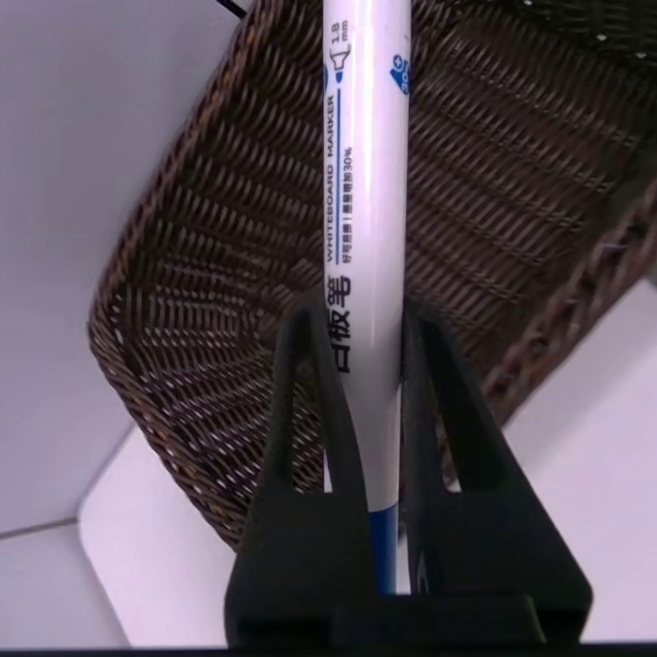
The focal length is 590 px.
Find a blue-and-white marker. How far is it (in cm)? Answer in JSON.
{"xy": [364, 345], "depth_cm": 12.2}
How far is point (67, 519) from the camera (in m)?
0.49
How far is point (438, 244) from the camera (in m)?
0.30
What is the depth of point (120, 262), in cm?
30.3
